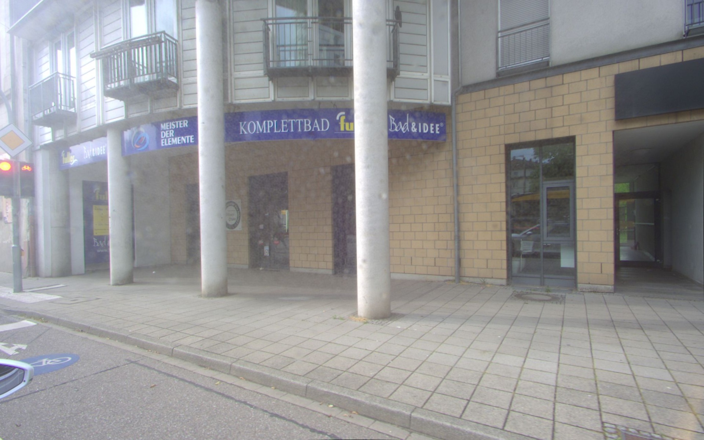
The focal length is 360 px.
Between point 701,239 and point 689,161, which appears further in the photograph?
point 689,161

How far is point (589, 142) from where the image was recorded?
6947 mm

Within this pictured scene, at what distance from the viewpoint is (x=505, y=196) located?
7.77 meters

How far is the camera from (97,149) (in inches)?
390

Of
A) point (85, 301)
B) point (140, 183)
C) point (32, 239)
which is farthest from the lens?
point (140, 183)

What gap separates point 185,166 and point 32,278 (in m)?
5.71

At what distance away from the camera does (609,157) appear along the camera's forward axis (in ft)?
22.2

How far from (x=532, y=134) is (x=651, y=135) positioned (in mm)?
2188

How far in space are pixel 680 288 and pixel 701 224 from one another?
134 cm

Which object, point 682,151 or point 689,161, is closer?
point 689,161

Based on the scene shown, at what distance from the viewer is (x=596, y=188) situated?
6923mm

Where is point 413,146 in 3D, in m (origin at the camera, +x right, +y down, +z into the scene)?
(1.50, -1.89, 8.84)

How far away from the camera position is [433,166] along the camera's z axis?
859 centimetres

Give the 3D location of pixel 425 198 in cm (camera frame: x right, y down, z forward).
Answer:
(176, -65, 872)

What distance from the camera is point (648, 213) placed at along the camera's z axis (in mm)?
13173

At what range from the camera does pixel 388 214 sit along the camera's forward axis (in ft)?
17.6

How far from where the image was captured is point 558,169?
11.6 meters

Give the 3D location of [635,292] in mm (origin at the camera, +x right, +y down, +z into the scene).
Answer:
(5428, 1214, 6899)

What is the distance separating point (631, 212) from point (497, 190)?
43.4 feet

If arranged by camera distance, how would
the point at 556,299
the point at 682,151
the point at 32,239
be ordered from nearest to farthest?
the point at 556,299, the point at 682,151, the point at 32,239

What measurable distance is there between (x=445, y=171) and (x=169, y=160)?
11151 mm

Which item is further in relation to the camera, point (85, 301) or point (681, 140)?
point (681, 140)

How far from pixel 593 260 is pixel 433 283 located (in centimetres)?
319
